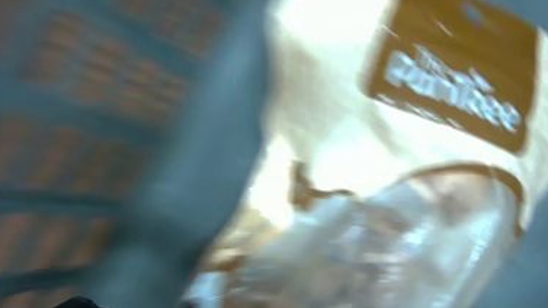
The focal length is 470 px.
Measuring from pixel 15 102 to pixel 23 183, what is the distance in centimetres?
3.4

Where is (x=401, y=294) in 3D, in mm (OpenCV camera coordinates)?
(53, 59, 191)

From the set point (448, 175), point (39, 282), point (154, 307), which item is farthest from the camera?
point (154, 307)

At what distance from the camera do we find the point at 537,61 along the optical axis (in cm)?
19.3

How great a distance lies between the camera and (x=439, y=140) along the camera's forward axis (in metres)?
0.185

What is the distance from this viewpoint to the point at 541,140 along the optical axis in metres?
0.194

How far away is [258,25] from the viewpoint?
0.232 meters

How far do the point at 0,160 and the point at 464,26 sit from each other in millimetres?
177

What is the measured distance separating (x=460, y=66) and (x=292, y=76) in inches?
2.76

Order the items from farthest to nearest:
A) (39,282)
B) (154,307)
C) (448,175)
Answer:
(154,307) → (39,282) → (448,175)

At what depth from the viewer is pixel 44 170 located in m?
0.183

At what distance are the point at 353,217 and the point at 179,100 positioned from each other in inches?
3.91

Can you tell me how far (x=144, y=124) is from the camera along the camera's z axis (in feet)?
0.717

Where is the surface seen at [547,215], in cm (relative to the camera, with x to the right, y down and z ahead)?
(12.4, 2.8, 20.1)

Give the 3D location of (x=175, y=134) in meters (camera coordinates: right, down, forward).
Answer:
(-0.047, -0.009, 0.234)

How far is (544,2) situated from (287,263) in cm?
17.0

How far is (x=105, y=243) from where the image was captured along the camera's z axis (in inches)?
9.16

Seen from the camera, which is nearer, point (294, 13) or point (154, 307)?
point (294, 13)

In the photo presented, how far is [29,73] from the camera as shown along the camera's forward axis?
0.519ft

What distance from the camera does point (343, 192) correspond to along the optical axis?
19.8cm

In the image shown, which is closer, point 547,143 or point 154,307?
point 547,143

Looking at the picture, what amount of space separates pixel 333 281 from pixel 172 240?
0.280 ft
